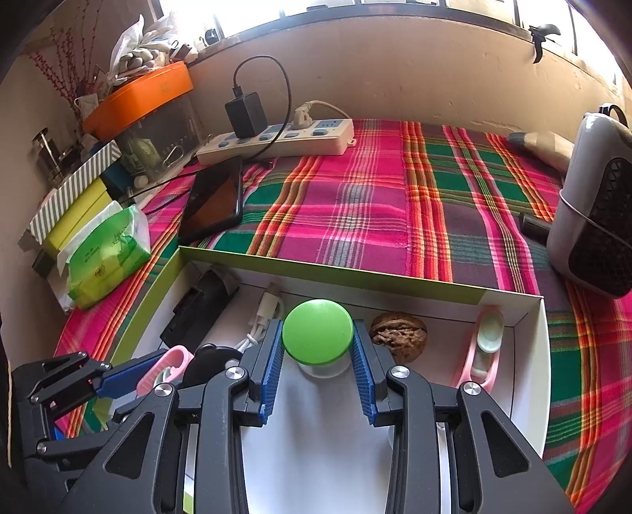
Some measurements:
real distance the walnut @ (399, 336) to the green-capped white knob @ (318, 330) (cm): 3.8
width (the green-capped white knob @ (318, 330)) (cm): 3.2
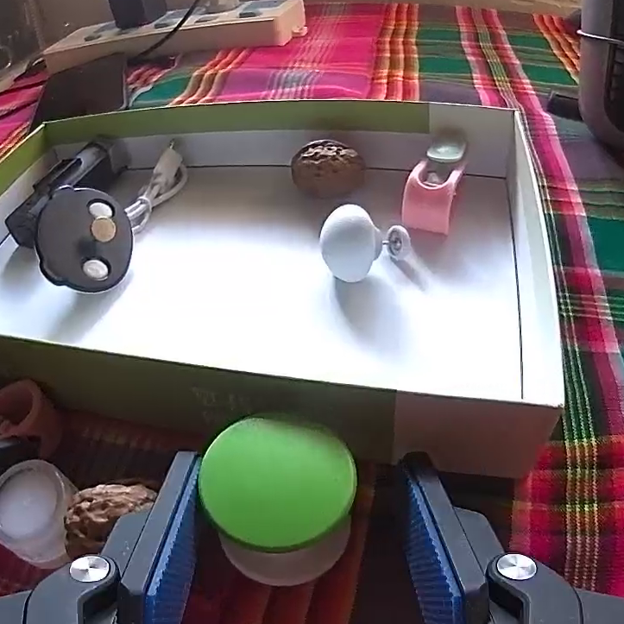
real distance the round black-and-white holder @ (83, 251) to the green-lidded jar @ (280, 501) (cm): 13.4
